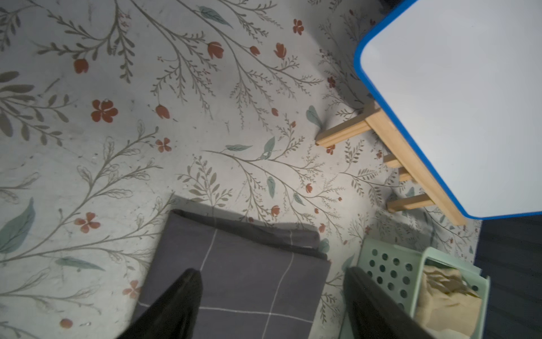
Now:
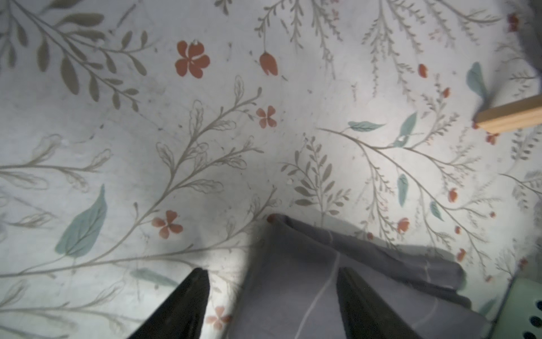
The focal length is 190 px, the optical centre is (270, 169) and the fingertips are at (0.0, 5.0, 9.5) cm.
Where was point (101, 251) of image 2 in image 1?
[29, 246]
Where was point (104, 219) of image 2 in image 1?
[32, 222]
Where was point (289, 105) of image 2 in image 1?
[180, 136]
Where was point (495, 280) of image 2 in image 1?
[350, 243]
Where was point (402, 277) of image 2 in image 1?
[272, 243]
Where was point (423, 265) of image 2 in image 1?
[288, 234]
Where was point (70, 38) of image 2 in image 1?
[6, 100]
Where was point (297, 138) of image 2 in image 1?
[188, 157]
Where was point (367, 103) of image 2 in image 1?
[238, 133]
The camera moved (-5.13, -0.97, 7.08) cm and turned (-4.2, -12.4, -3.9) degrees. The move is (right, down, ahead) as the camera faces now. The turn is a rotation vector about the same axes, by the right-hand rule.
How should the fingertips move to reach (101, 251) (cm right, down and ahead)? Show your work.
Match in image 1: (29, 246)
Lens distortion: small
Corrected for the turn = (29, 246) rotated by (4.2, 12.4, 3.9) degrees = (115, 205)
Shift in y = 205 - 251 = -46 px
Pixels from centre = 205 - 169 = 36 px
Depth = (focal length · move down - pixels from centre · move ahead) / shift = (190 · (-0.97) - 36 · 7.08) / (-46) = (-184.3 - 254.88) / (-46) = -439.18 / (-46) = 9.5 cm
Right of the camera ≈ -8.5 cm
Down from the camera ≈ 3.9 cm
Offset = (right, down, depth) - fingertips = (-8.5, 3.9, 9.5) - (0.0, 5.0, 9.5) = (-8.5, -1.1, 0.0) cm
Between the fingers? no
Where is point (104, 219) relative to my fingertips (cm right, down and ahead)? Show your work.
Match in image 1: (32, 222)
Lens distortion: small
Corrected for the turn = (32, 222) rotated by (4.2, 12.4, 3.9) degrees = (116, 187)
Shift in y = 187 - 219 = -32 px
Pixels from centre = 187 - 169 = 18 px
Depth = (focal length · move down - pixels from centre · move ahead) / shift = (190 · (-0.97) - 18 · 7.08) / (-32) = (-184.3 - 127.44) / (-32) = -311.74 / (-32) = 9.7 cm
Right of the camera ≈ -8.6 cm
Down from the camera ≈ 2.4 cm
Offset = (right, down, depth) - fingertips = (-8.6, 2.4, 9.7) - (0.0, 5.0, 9.5) = (-8.6, -2.6, 0.2) cm
Between the fingers? no
